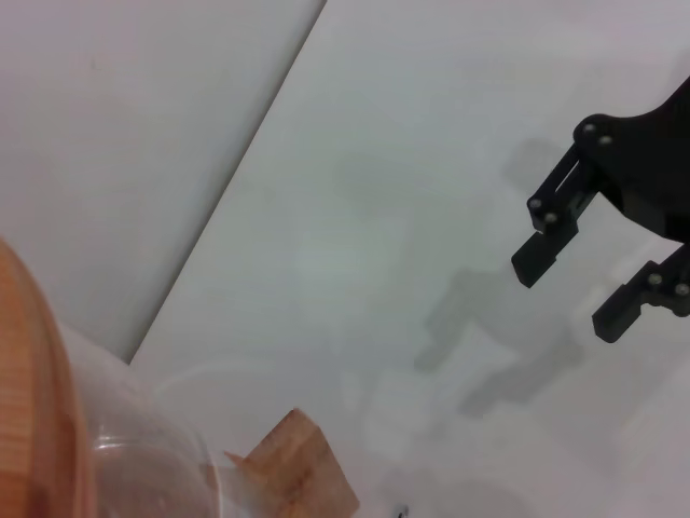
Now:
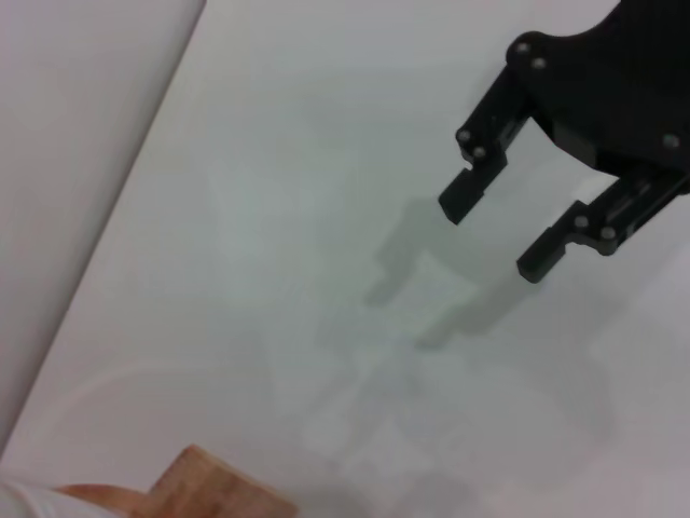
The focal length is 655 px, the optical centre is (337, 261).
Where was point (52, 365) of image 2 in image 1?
[144, 359]
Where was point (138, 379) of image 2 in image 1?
[220, 378]
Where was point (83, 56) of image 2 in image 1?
[199, 95]
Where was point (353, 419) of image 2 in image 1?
[414, 429]
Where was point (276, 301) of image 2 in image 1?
[349, 319]
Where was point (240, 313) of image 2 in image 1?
[316, 327]
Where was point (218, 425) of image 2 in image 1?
hidden
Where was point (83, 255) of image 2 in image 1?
[178, 267]
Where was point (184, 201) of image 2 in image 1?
[271, 227]
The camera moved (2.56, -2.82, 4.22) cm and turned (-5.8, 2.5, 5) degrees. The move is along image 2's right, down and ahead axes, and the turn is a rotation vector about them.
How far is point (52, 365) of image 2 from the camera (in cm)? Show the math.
Match in image 1: (144, 359)
Lens distortion: small
With the camera's turn undone = (144, 359) rotated by (5.8, -2.5, -5) degrees = (121, 311)
Disparity in x = 121 - 52 = 69 px
Pixels from centre = 121 - 337 = -216 px
Depth = (focal length × move right - pixels from centre × move ahead) / disparity = (655 × 2.56 - (-216) × 4.22) / 69 = (1676.8 - (-911.52)) / 69 = 2588.32 / 69 = 37.5 cm
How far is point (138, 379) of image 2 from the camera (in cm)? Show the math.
Match in image 1: (220, 378)
Lens distortion: small
With the camera's turn undone = (220, 378) rotated by (5.8, -2.5, -5) degrees = (200, 322)
Disparity in x = 200 - 138 = 62 px
Pixels from centre = 200 - 337 = -137 px
Depth = (focal length × move right - pixels from centre × move ahead) / disparity = (655 × 2.56 - (-137) × 4.22) / 62 = (1676.8 - (-578.14)) / 62 = 2254.94 / 62 = 36.4 cm
